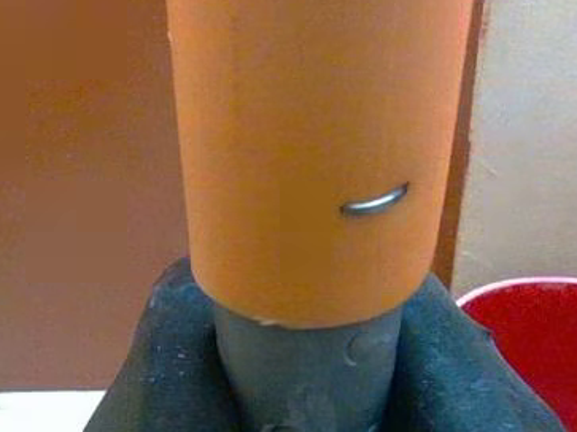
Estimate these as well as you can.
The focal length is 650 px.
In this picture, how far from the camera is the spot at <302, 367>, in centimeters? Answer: ~6.2 centimeters
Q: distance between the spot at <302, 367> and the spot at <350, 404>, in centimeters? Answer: ~0.8 centimeters
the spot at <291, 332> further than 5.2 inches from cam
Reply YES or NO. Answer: NO
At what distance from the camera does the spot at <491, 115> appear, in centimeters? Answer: ~77.4 centimeters
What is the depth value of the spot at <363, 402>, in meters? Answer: ~0.067 meters
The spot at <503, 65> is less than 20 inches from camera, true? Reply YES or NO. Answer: NO
